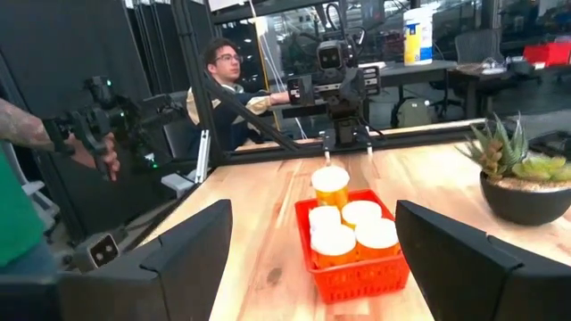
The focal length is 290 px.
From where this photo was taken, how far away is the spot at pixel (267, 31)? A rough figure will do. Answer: 325 cm.
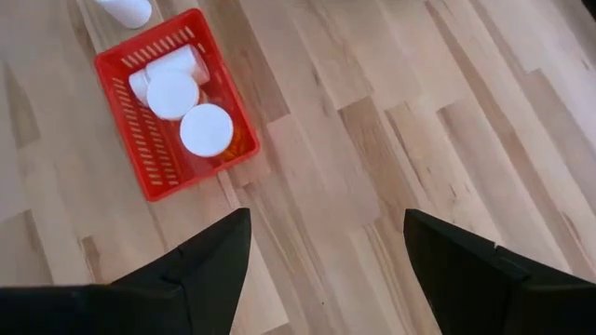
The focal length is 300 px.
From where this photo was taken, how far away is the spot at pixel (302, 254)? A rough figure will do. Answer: 31 cm.
